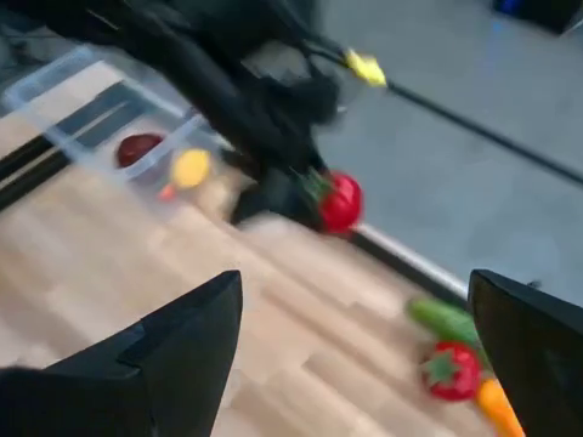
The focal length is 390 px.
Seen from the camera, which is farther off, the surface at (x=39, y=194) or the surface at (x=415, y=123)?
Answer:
surface at (x=415, y=123)
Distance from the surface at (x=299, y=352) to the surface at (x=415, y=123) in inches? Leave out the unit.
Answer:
64.8
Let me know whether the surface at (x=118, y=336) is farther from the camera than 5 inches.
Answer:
No.
